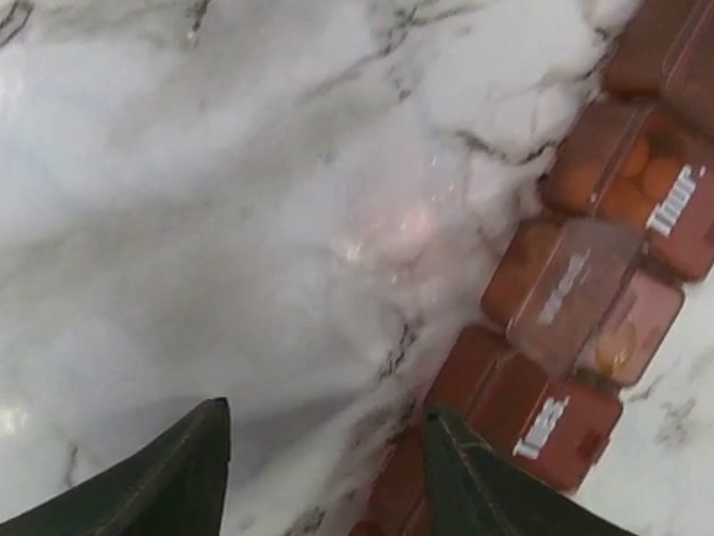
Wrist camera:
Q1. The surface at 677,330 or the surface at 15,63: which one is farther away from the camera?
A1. surface at 677,330

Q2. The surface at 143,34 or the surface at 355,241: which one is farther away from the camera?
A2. surface at 355,241

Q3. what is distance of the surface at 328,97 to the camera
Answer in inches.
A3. 5.7

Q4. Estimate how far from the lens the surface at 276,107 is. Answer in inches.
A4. 5.6

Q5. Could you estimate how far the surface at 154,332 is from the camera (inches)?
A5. 5.7

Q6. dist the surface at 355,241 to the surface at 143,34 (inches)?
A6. 2.3

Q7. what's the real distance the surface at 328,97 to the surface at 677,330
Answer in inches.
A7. 4.6

